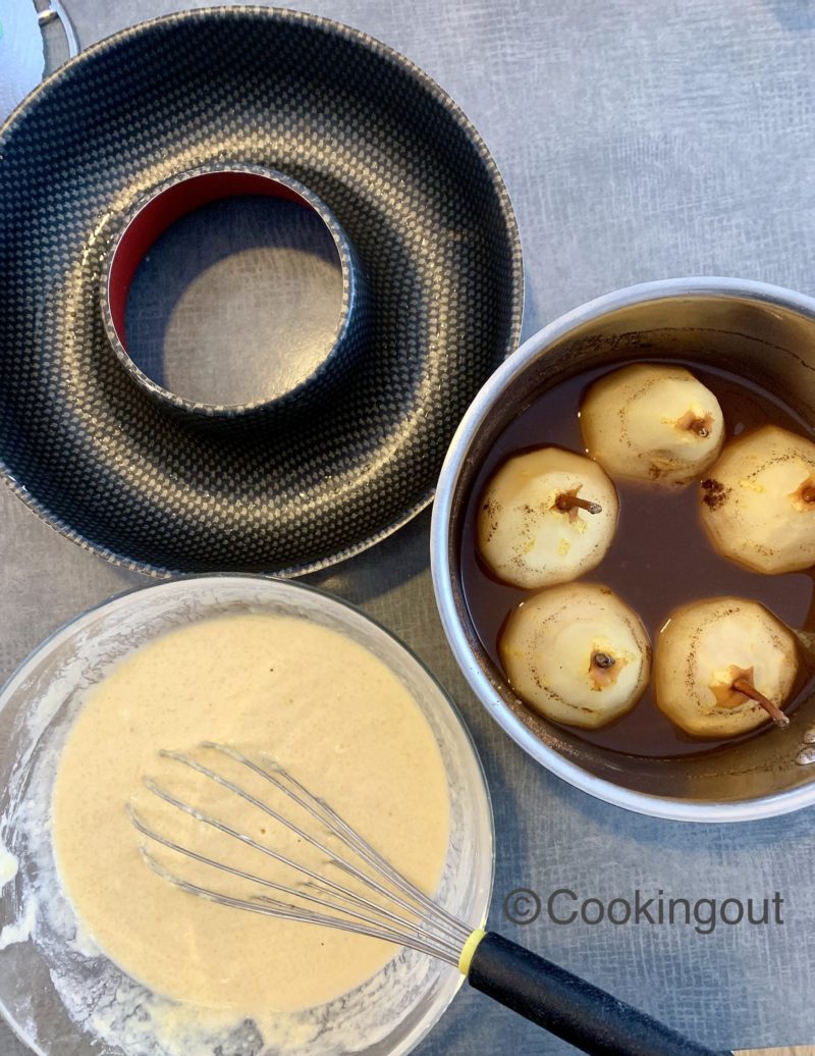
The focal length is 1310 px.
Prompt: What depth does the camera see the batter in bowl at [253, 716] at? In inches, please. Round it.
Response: about 24 inches

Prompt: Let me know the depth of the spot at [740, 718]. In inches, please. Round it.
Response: about 22 inches

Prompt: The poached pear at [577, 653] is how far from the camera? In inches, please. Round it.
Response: about 21 inches

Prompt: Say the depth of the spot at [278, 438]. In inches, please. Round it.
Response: about 24 inches

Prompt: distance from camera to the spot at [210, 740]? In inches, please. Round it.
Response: about 24 inches

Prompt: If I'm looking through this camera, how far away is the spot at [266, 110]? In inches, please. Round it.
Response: about 24 inches

